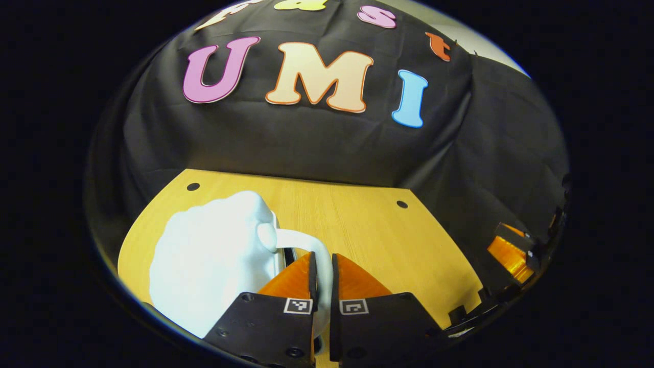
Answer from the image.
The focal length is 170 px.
Please tell me the depth of the wooden table at pixel (368, 230) as seen from the camera. Roughly 46.7 centimetres.
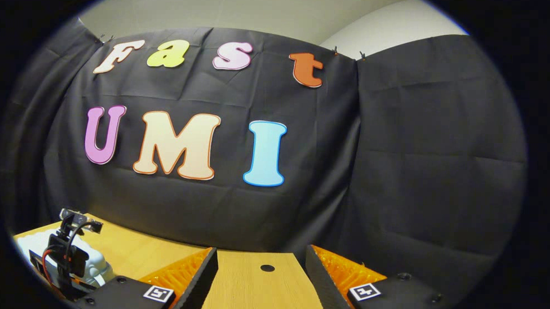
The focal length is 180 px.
Please tell me the depth of the surface at (402, 120) as seen from the camera. Roughly 67.8 centimetres.
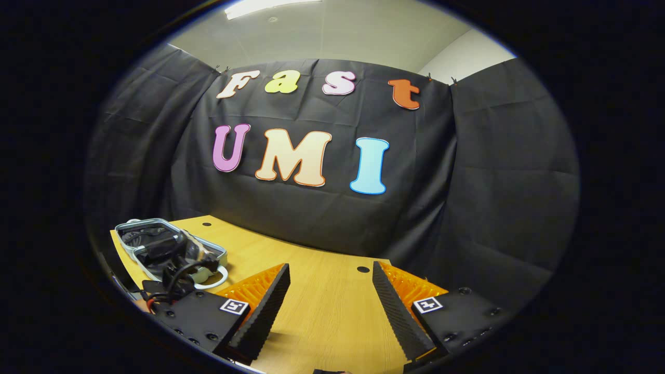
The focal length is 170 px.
Please tell me the depth of the surface at (386, 293) as seen from the camera. Roughly 10.0 centimetres.
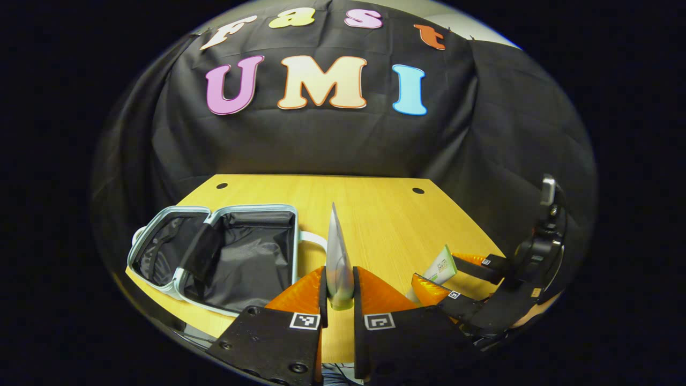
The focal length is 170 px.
Please tell me the depth of the surface at (246, 123) as seen from the camera. Roughly 56.7 centimetres.
